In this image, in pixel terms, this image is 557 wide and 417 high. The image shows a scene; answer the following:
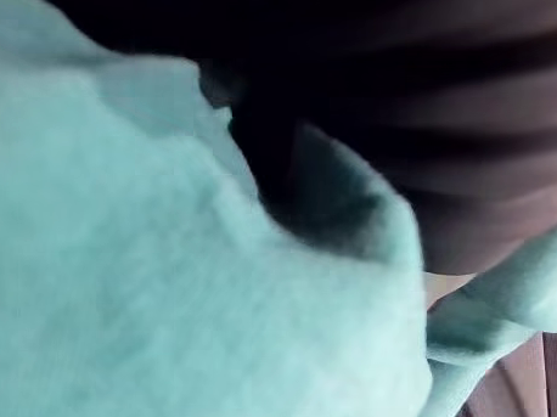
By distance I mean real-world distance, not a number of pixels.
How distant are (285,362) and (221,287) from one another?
14mm

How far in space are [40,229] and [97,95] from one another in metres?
0.017

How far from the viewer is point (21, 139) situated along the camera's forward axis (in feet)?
0.126

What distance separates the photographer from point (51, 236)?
4.1cm

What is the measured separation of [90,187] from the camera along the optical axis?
0.140 feet

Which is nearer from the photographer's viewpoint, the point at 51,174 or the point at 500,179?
the point at 51,174

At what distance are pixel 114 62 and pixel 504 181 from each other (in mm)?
60

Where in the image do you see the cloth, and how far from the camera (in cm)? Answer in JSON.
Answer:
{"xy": [106, 306], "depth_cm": 4.2}

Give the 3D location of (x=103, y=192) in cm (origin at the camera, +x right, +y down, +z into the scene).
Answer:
(-2.1, -0.2, 4.3)

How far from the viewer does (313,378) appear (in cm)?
4.9

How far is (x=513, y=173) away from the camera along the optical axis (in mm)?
61

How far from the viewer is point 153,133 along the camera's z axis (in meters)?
0.047

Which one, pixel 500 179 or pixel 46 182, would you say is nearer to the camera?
pixel 46 182

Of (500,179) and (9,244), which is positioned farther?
(500,179)

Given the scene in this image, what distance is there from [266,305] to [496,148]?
41 mm

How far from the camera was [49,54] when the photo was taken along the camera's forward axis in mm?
43

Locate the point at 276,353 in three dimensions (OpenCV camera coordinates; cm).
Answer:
(0.0, 2.0, 4.8)

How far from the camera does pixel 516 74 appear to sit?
0.050 metres
